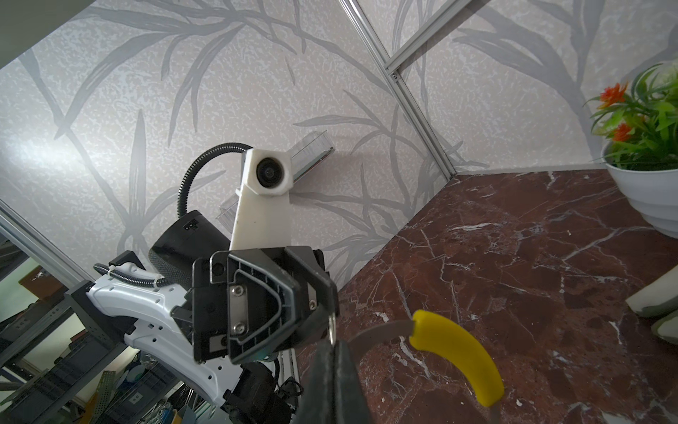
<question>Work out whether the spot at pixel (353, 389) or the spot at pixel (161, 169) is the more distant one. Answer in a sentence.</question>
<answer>The spot at pixel (161, 169) is the more distant one.</answer>
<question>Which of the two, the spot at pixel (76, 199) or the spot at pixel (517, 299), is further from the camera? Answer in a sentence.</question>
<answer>The spot at pixel (76, 199) lies farther out.</answer>
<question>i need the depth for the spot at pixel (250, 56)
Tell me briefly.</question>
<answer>About 26.5 inches.</answer>
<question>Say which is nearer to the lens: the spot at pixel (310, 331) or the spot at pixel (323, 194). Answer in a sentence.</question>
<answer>The spot at pixel (310, 331) is nearer the lens.</answer>
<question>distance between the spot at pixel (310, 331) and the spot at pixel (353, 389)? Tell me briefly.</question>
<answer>Just about 2.9 inches.</answer>
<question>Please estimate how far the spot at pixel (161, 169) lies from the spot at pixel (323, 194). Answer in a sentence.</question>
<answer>The distance is about 18.0 inches.</answer>
